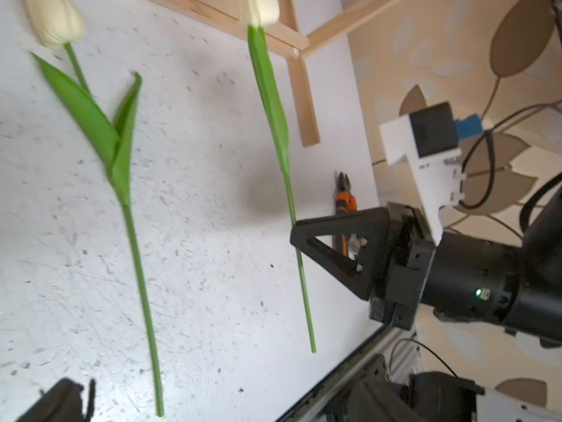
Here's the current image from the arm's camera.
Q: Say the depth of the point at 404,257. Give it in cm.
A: 26.2 cm.
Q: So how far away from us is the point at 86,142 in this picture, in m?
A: 0.233 m.
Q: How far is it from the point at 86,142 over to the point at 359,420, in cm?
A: 24.7 cm.
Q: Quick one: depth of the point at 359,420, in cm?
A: 9.7 cm.
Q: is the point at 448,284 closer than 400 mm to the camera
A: Yes.
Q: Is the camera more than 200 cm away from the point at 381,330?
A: No.
